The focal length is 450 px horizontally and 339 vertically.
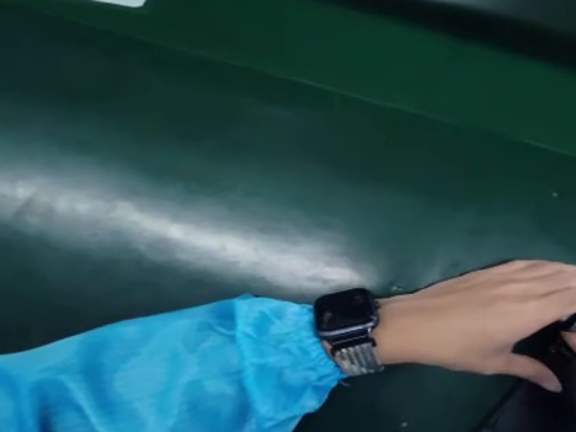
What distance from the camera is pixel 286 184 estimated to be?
357mm

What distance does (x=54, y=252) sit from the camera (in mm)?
373

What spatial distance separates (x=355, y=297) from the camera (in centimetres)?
28.4

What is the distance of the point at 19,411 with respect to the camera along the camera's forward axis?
25.9 centimetres

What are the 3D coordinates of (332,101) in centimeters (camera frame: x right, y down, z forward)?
(3.8, -12.1, 36.9)

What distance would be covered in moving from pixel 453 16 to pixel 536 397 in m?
0.422

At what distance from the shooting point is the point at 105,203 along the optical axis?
376 millimetres

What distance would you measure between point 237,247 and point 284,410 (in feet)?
0.481

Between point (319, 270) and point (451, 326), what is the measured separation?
11.1 cm

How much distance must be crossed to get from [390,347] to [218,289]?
13.9 centimetres

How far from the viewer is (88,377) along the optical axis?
26.9 centimetres

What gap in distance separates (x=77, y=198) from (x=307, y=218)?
16.5 centimetres

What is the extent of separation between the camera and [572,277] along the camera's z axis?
267 mm

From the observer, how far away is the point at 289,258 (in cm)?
33.9

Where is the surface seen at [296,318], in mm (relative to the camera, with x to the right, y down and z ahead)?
(8, 84, 286)

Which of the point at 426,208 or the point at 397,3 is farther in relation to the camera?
the point at 397,3

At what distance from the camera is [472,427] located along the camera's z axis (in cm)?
28.4

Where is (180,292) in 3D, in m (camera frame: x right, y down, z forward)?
(-0.070, 0.072, 0.353)

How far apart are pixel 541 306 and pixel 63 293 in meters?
0.324
